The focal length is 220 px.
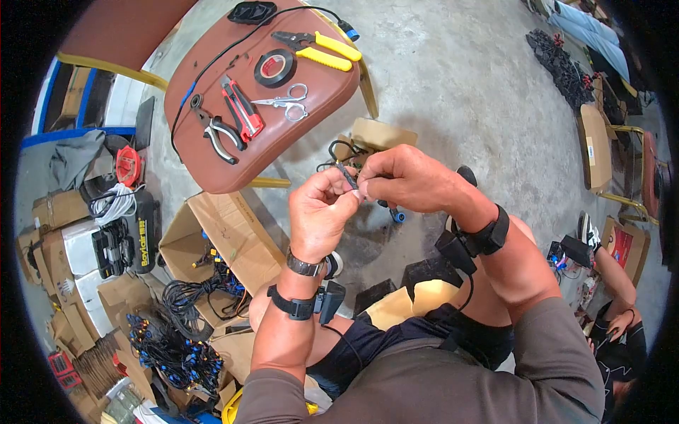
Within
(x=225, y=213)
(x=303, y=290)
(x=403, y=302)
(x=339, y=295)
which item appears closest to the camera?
(x=303, y=290)

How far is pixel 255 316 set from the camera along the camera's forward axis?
35.1cm

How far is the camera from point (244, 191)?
2.794 feet

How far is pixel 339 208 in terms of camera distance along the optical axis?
25.8cm

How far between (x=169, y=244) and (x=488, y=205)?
99.8 cm

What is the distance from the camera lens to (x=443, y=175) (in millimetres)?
221

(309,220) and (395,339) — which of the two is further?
(395,339)

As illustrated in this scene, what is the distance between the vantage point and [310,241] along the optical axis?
0.834 ft

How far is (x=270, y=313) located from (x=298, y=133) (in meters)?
0.282

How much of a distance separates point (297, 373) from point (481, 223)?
34.6 cm

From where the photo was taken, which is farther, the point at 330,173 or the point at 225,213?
the point at 225,213

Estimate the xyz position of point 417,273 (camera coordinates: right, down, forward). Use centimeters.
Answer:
(24.9, 20.1, 70.4)

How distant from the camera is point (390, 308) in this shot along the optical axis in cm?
55.1

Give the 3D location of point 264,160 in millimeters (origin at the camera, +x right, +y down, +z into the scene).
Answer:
(-136, -94, 343)

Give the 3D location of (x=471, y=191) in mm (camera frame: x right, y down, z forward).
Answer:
(145, -28, 219)

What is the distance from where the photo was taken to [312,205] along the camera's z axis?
0.254 m

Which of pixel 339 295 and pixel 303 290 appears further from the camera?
pixel 339 295

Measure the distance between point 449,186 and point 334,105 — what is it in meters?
0.218

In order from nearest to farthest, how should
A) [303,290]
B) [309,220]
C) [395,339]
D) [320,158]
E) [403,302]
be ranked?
[309,220]
[303,290]
[395,339]
[403,302]
[320,158]

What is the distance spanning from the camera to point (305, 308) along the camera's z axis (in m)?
0.286

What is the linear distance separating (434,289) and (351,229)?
14.88 inches

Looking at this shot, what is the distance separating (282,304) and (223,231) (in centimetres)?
43.3

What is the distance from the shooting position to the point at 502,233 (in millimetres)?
207
